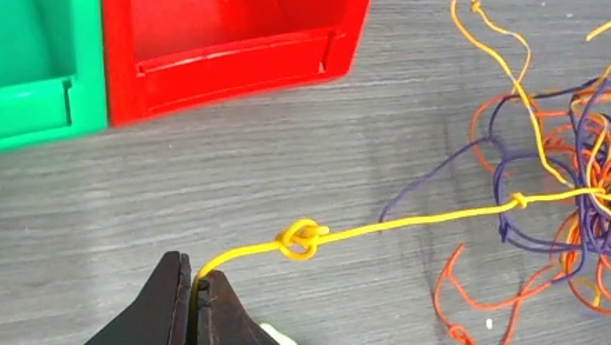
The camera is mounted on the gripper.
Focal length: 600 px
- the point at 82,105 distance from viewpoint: 23 centimetres
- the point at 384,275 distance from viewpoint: 33 centimetres
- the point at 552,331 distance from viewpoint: 38 centimetres
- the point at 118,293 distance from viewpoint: 26 centimetres
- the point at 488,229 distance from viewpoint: 37 centimetres
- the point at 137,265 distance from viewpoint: 27 centimetres
